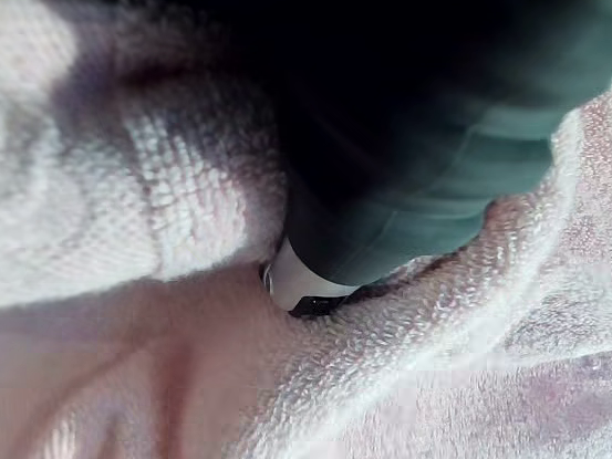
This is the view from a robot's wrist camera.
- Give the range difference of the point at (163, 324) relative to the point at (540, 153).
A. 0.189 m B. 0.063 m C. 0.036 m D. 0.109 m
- C.
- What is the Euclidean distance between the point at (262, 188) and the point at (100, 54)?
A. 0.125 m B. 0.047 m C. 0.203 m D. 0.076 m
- B.
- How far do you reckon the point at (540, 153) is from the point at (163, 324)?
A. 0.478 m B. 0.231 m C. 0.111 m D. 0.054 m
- C.
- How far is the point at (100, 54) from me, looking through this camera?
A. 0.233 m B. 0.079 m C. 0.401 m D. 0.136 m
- B.
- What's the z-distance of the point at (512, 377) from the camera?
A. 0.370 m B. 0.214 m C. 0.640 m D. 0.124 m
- D.
